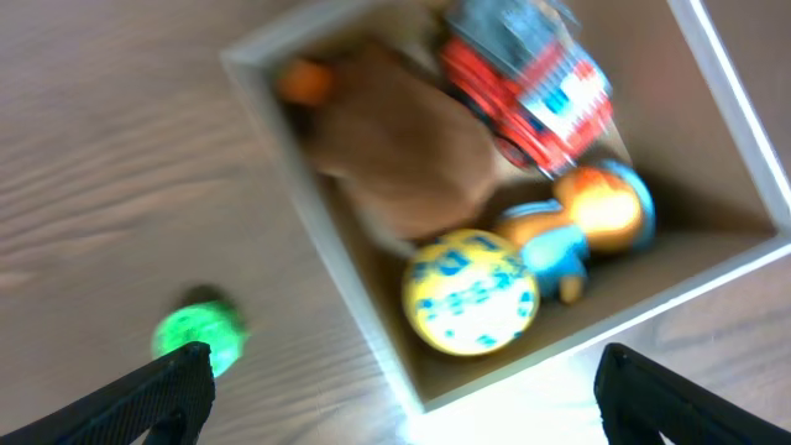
An arrow drawn on the photo from the green ball @ (204, 322) to the yellow lettered ball @ (471, 291) points which way horizontally, left or right? Format: JSON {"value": "right"}
Trading the positions of the green ball @ (204, 322) and the yellow lettered ball @ (471, 291), which of them, the yellow lettered ball @ (471, 291) or the green ball @ (204, 322), moves to the left? Format: JSON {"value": "the yellow lettered ball"}
